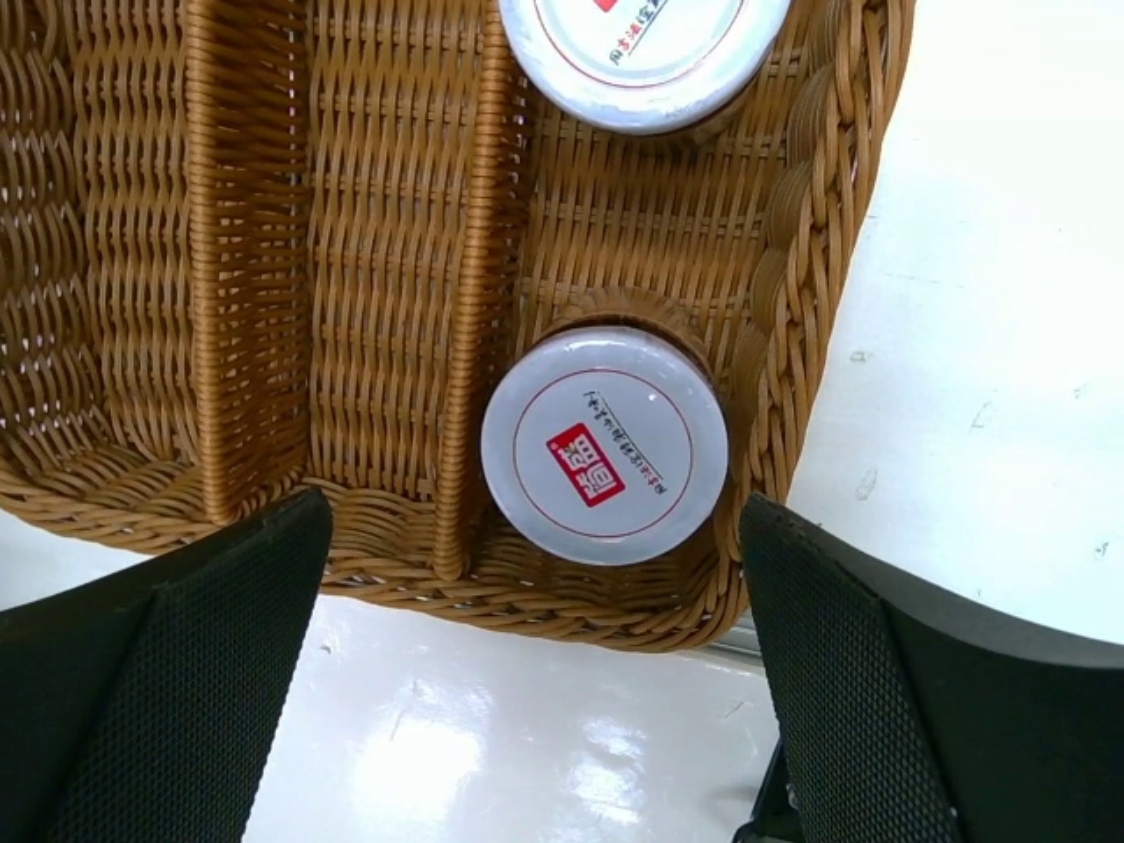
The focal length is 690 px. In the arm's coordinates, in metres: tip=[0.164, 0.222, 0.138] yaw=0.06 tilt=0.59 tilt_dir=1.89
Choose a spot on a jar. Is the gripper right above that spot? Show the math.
Jar: at (603, 466)
Where the gripper would land: (554, 468)
Gap right in the picture ≈ 0.012 m
Gap up in the picture ≈ 0.001 m
Picture right, in the arm's axes = (cos(yaw), sin(yaw)) = (cos(0.06), sin(0.06)) = (0.998, 0.060)
Picture up, in the arm's axes = (-sin(yaw), cos(yaw)) = (-0.060, 0.998)
Move = gap right * picture right + gap up * picture up = 0.012 * (0.998, 0.060) + 0.001 * (-0.060, 0.998) = (0.012, 0.002) m
Goal = tip + move = (0.164, 0.222) + (0.012, 0.002) = (0.176, 0.224) m
Length of the move = sqrt(0.012^2 + 0.002^2) = 0.012 m
Lined up (within 0.02 m)? 0.012 < 0.02, so yes
